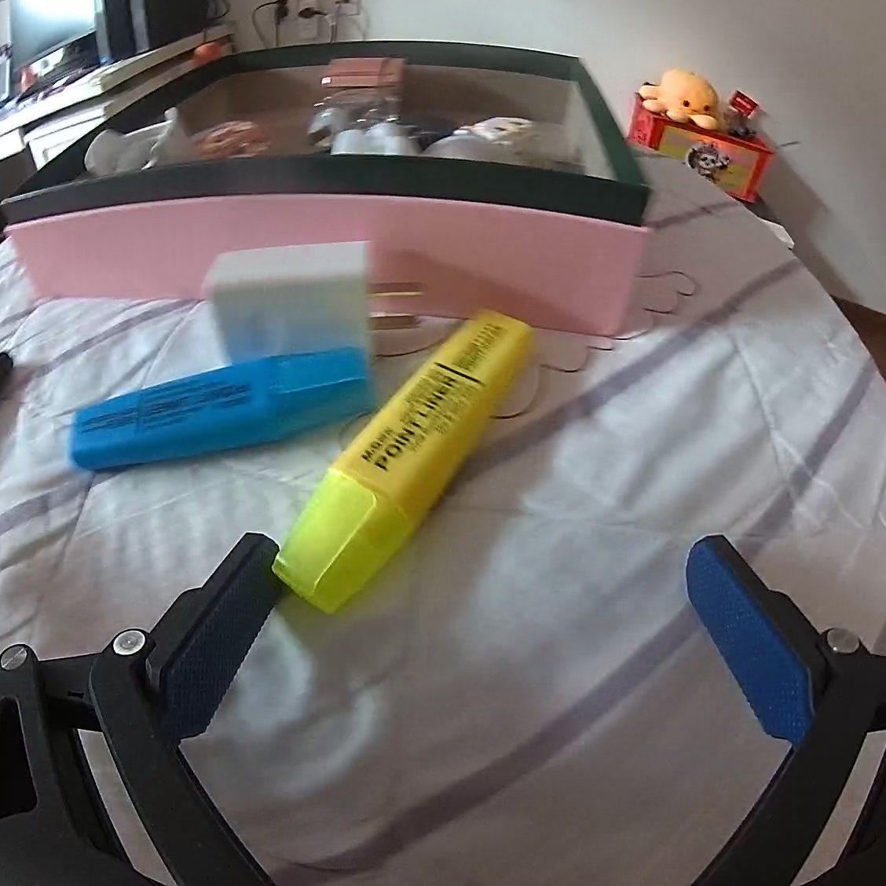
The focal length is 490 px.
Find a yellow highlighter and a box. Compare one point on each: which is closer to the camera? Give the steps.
Yellow highlighter: pixel (387, 480), depth ≈ 10.8 cm
Box: pixel (736, 164), depth ≈ 93.3 cm
Compare the depths: 10.8 < 93.3
Closer to the camera: yellow highlighter
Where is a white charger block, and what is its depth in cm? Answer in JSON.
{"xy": [300, 298], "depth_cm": 12.7}
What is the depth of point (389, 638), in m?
0.098
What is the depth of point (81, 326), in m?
0.152
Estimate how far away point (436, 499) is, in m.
0.122
